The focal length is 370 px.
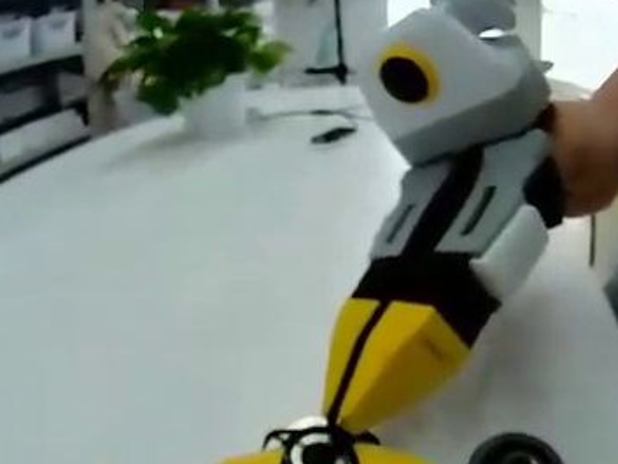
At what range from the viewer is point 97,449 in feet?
0.426

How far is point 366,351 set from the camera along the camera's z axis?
0.384ft

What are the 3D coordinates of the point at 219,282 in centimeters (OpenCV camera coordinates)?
(-6.2, 3.4, 25.1)

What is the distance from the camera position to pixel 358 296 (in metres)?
0.147

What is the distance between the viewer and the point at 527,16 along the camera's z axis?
3.661 meters

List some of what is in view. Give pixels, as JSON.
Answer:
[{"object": "rubber ring", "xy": [316, 456]}]

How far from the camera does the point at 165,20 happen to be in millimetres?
652

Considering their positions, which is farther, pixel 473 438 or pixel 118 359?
pixel 118 359

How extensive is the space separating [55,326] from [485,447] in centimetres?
26.9

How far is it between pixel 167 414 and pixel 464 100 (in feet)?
0.630

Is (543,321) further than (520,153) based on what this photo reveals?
Yes

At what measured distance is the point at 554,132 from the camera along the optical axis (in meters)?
0.148

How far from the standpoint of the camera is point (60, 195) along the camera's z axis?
51.5 cm

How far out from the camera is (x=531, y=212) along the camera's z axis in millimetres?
111

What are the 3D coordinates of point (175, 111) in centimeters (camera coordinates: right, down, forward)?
(-27.2, -25.6, 70.9)

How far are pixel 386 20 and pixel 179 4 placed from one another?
2.642 m

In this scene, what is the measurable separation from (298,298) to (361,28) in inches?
195.92

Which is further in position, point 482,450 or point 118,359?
point 118,359
